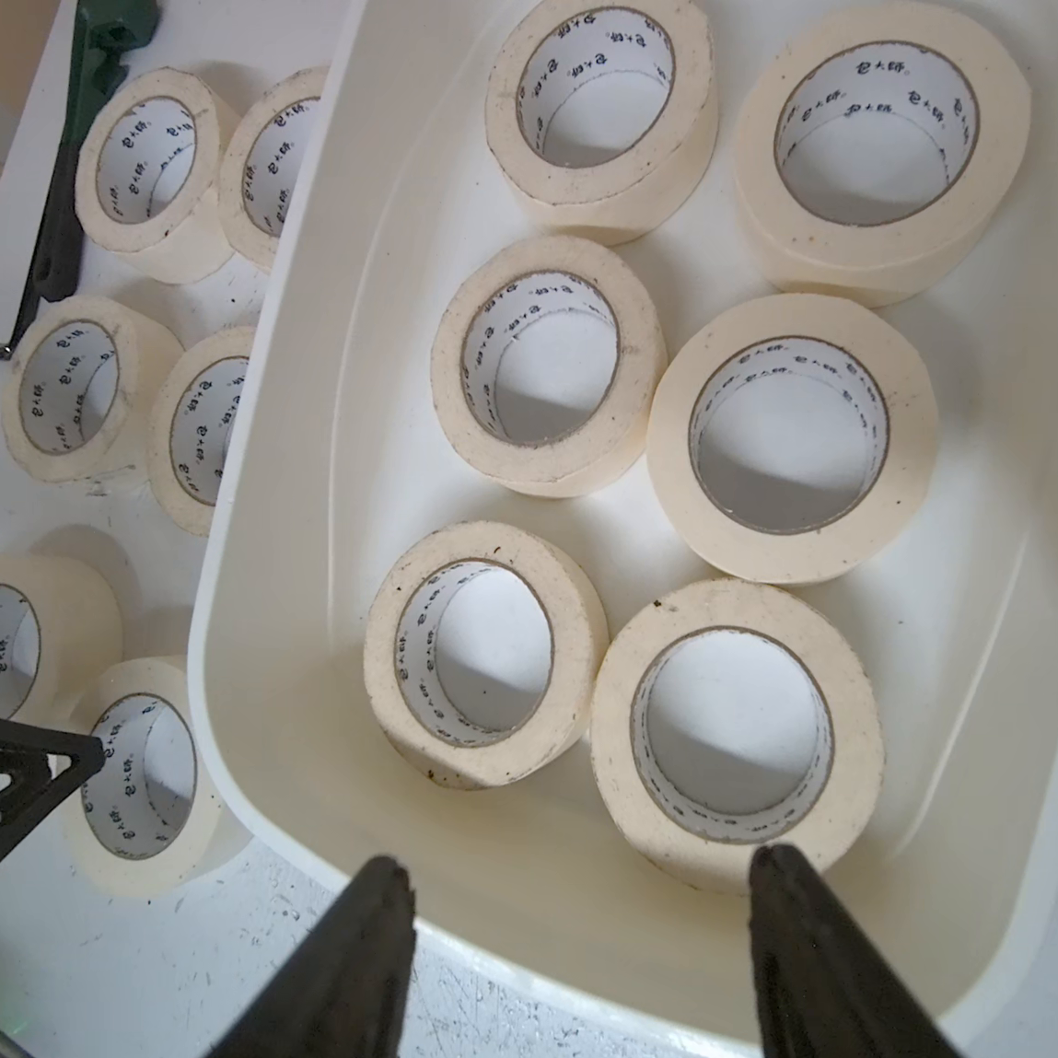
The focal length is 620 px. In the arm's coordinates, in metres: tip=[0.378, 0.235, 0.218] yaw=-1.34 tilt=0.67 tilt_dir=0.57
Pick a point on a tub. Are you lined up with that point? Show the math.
Tub: pixel (734, 738)
Spot straight below the gripper: (679, 734)
Offset right in the picture ~ 0.025 m
Offset up in the picture ~ -0.001 m
Picture right, in the arm's axes = (cos(yaw), sin(yaw)) = (cos(-1.34), sin(-1.34)) = (0.229, -0.973)
Picture up, in the arm's axes = (-sin(yaw), cos(yaw)) = (0.973, 0.229)
Move = offset right * picture right + offset up * picture up = 0.025 * (0.229, -0.973) + (-0.001) * (0.973, 0.229) = (0.005, -0.025) m
Goal = tip + move = (0.378, 0.235) + (0.005, -0.025) = (0.383, 0.210) m
Distance to move = sqrt(0.005**2 + (-0.025)**2) = 0.025 m
Lined up (within 0.02 m)? 0.025 >= 0.02, so no
